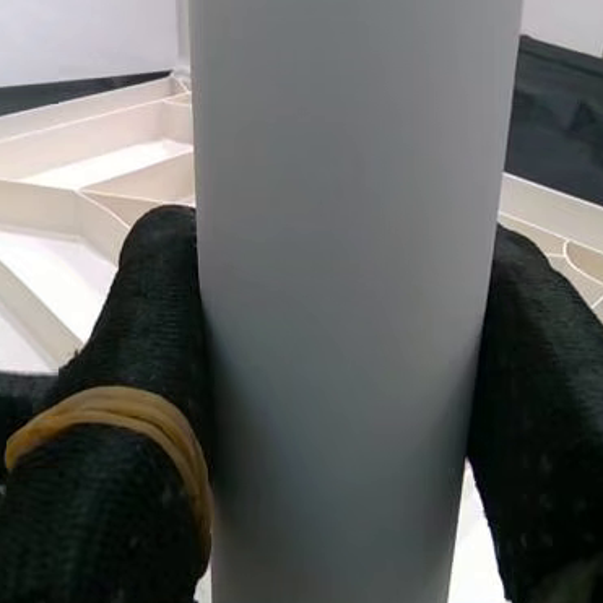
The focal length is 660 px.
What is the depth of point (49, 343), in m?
0.310
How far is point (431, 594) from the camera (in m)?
0.083
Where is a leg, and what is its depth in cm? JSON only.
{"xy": [356, 168], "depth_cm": 6.0}
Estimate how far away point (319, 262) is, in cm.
6.3
